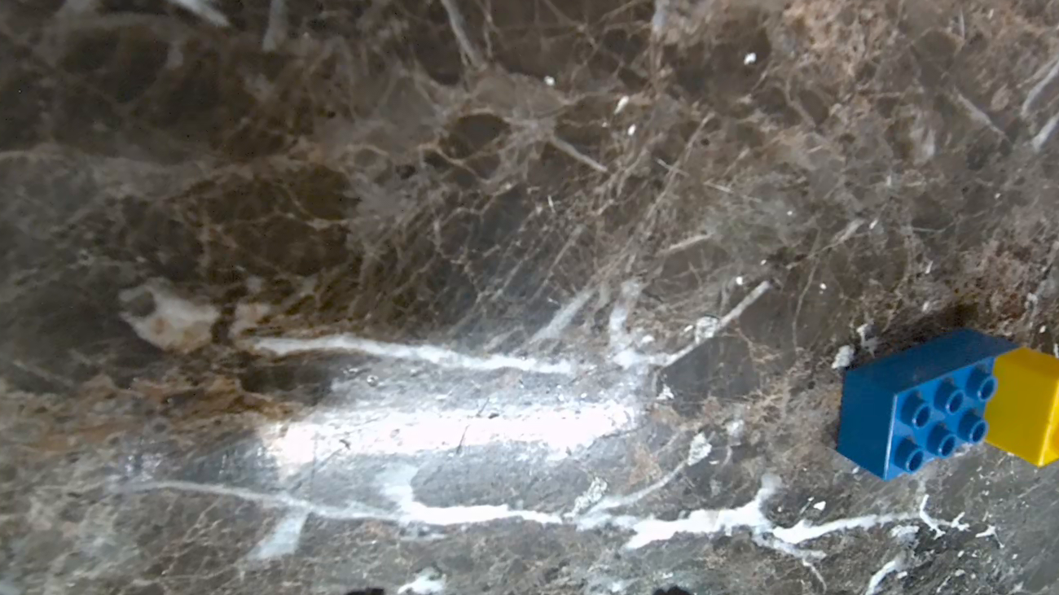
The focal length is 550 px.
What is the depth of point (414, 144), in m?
0.120
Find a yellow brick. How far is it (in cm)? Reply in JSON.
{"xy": [1040, 399], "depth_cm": 18.1}
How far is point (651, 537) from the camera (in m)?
0.181
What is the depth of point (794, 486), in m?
0.201
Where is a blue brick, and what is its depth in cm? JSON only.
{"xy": [916, 395], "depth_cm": 18.1}
